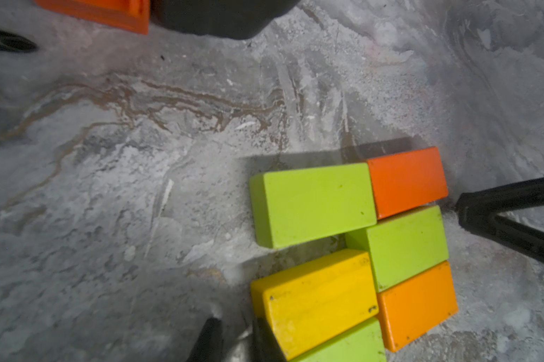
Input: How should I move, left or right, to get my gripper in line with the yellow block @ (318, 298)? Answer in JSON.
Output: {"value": "right"}
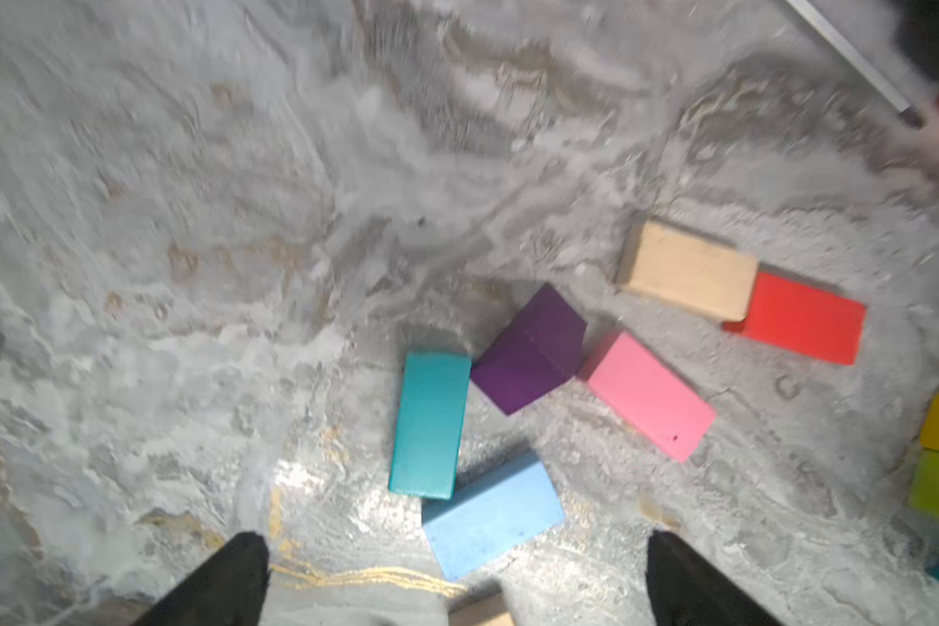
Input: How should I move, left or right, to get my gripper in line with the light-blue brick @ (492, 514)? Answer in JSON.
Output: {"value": "right"}
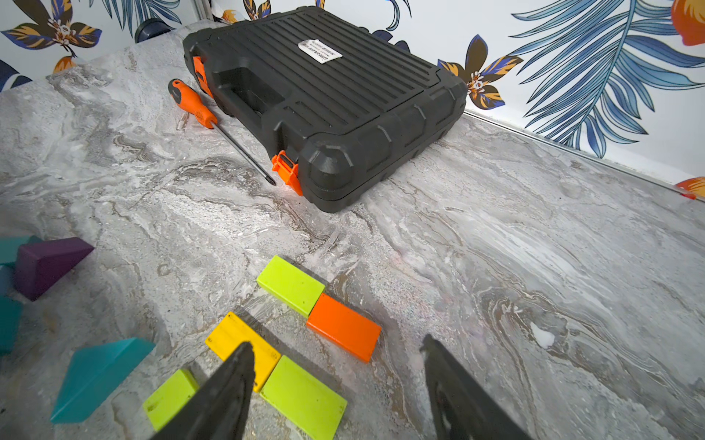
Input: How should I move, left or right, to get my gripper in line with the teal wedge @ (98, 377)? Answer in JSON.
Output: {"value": "left"}
